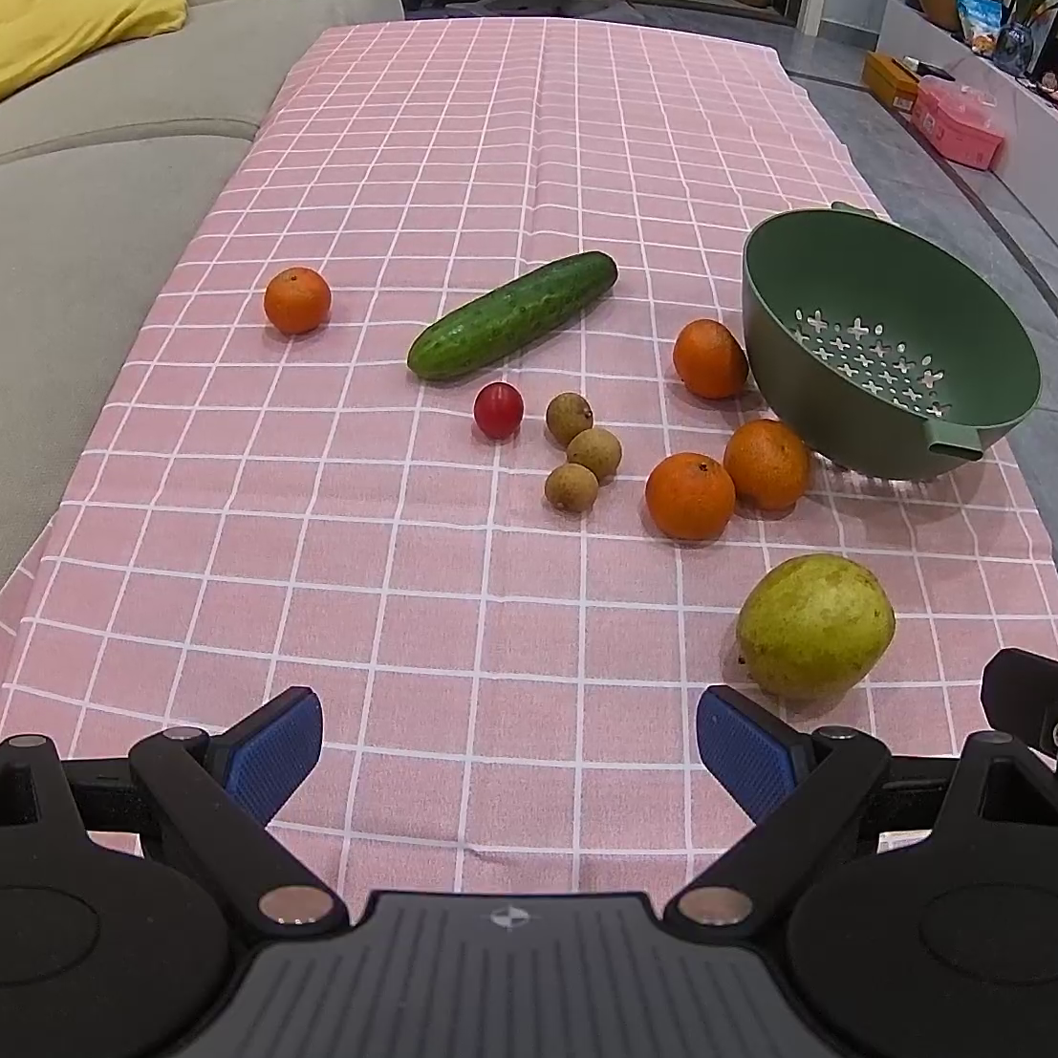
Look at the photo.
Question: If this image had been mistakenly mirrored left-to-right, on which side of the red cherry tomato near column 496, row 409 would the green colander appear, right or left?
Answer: left

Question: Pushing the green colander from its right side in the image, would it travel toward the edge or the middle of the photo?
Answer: the middle

